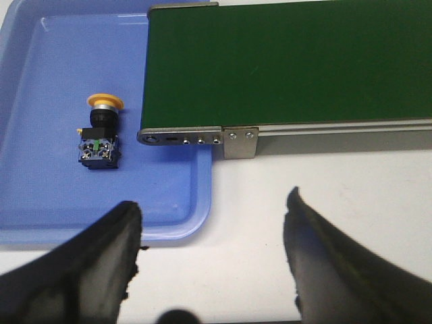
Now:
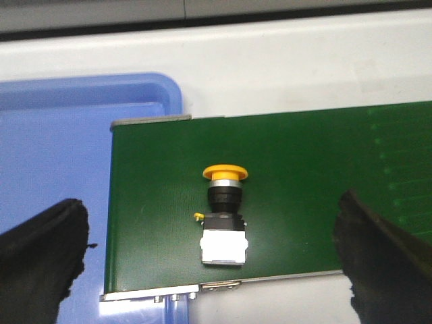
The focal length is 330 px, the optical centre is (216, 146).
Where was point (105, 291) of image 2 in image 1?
[142, 127]
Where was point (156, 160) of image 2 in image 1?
[187, 35]
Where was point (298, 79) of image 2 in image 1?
out of view
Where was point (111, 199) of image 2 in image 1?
[148, 64]
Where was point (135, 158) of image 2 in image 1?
[169, 34]
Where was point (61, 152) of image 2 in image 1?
[103, 49]
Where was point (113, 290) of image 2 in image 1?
[149, 126]
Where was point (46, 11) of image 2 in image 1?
out of view
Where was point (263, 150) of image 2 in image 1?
[282, 30]
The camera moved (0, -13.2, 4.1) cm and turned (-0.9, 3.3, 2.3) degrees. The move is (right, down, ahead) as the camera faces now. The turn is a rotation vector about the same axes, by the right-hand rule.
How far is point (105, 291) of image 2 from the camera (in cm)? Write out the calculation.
In image 1: (142, 127)
Lens distortion: small
Without the rotation = (142, 127) rotated by (0.9, -3.3, -2.3) degrees = (121, 125)
Parallax in y = 125 - 291 = -166 px
Pixels from centre = 125 - 146 = -21 px
Depth = (focal length · move down - pixels from centre · move ahead) / parallax = (330 · (-13.2) - (-21) · 4.1) / (-166) = (-4356 - (-86.1)) / (-166) = -4269.9 / (-166) = 25.7 cm
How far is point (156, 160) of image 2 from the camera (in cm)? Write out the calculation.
In image 1: (187, 35)
Lens distortion: small
Without the rotation = (187, 35) rotated by (0.9, -3.3, -2.3) degrees = (163, 30)
Parallax in y = 30 - 160 = -130 px
Pixels from centre = 30 - 146 = -116 px
Depth = (focal length · move down - pixels from centre · move ahead) / parallax = (330 · (-13.2) - (-116) · 4.1) / (-130) = (-4356 - (-475.6)) / (-130) = -3880.4 / (-130) = 29.8 cm
